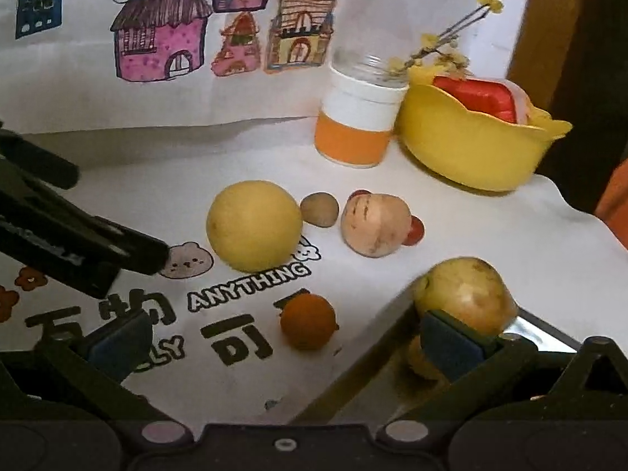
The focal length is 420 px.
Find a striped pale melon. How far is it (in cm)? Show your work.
Pixel: (376, 227)
Endpoints: (340, 224), (410, 227)
Span in the image = √((410 − 340)² + (227 − 224)²) = 70 px
Real span ≈ 5.0 cm
Distance = focal length × real span ÷ span in the image = 420 × 5.0 ÷ 70 = 30.0 cm
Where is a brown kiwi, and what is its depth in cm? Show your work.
Pixel: (319, 210)
Endpoints: (315, 225), (324, 192)
Span in the image = √((324 − 315)² + (225 − 192)²) = 34 px
Real span ≈ 2.6 cm
Distance = focal length × real span ÷ span in the image = 420 × 2.6 ÷ 34 = 32.1 cm
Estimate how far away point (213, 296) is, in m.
0.241
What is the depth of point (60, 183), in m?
0.244
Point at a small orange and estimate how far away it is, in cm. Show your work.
Pixel: (308, 321)
Endpoints: (287, 301), (327, 342)
Span in the image = √((327 − 287)² + (342 − 301)²) = 57 px
Real span ≈ 3.1 cm
Distance = focal length × real span ÷ span in the image = 420 × 3.1 ÷ 57 = 22.8 cm
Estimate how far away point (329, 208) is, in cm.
31.7
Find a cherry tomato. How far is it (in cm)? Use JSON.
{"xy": [418, 229], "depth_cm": 31.7}
